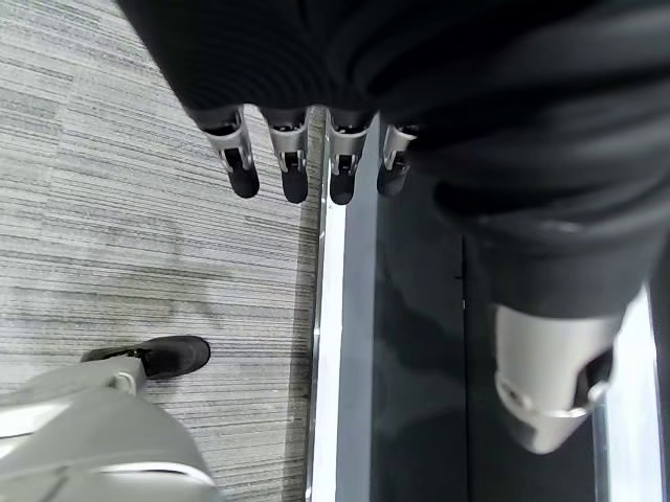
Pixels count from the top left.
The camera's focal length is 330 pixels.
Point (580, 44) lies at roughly four centimetres from the camera.
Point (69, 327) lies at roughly fifty-one centimetres from the camera.
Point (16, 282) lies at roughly forty-nine centimetres from the camera.
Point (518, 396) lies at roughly eight centimetres from the camera.
